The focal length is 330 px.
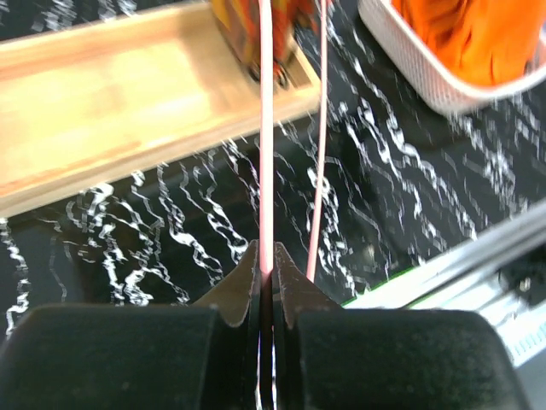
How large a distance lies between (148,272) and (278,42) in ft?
1.079

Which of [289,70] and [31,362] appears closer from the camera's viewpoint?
[31,362]

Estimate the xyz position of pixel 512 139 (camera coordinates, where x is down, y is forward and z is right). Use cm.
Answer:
(-12.4, 59.6, 43.1)

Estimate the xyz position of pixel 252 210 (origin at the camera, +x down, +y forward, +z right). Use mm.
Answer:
(4, 483, -31)

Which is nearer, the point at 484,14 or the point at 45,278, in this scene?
the point at 45,278

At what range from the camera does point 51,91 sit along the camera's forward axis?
0.502 m

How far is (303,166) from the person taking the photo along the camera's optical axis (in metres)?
0.521

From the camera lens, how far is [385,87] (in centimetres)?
60.1

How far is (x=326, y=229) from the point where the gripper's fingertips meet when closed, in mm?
347

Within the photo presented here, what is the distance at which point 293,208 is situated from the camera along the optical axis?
492 mm

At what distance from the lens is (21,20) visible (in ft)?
1.809

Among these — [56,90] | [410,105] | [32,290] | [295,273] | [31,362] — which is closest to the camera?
[31,362]

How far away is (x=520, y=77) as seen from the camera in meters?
0.578

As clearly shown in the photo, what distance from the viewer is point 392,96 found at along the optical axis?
595 mm

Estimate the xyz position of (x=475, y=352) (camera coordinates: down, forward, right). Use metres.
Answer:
(0.014, 0.032, 0.019)

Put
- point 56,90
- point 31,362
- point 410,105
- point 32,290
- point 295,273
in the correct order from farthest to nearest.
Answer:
1. point 410,105
2. point 56,90
3. point 32,290
4. point 295,273
5. point 31,362

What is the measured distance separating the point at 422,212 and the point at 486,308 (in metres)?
0.163

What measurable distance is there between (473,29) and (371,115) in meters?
0.215

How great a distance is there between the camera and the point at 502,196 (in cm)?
55.0

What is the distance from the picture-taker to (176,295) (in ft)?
1.403

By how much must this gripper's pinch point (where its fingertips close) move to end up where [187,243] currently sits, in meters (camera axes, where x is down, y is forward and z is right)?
(0.028, 0.305, -0.117)

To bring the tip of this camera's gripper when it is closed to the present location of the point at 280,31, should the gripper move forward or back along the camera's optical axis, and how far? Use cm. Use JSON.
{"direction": "forward", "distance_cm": 22.6}

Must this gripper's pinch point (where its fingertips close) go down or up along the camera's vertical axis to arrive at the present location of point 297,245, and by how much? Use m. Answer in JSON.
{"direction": "down", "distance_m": 0.034}

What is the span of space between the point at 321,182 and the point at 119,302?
1.055 ft

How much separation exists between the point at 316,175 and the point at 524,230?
0.350m

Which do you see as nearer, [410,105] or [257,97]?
[257,97]

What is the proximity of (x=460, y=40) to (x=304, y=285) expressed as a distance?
639 mm
